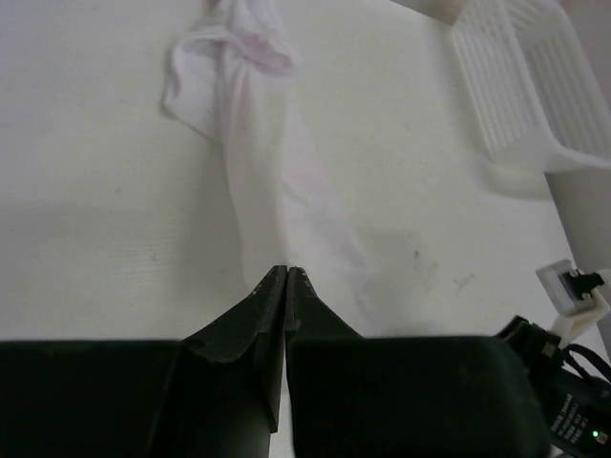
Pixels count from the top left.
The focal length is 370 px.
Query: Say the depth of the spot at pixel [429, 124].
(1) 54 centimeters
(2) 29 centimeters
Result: 1
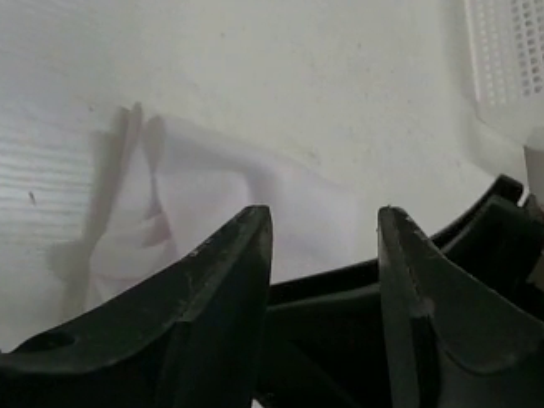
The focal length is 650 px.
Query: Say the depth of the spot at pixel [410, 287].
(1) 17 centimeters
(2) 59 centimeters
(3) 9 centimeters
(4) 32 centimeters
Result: 3
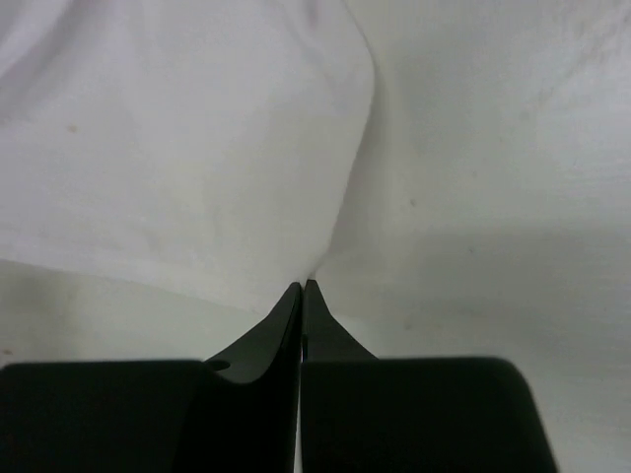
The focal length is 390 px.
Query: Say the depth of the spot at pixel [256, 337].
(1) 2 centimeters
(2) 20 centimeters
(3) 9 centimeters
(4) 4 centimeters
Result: 3
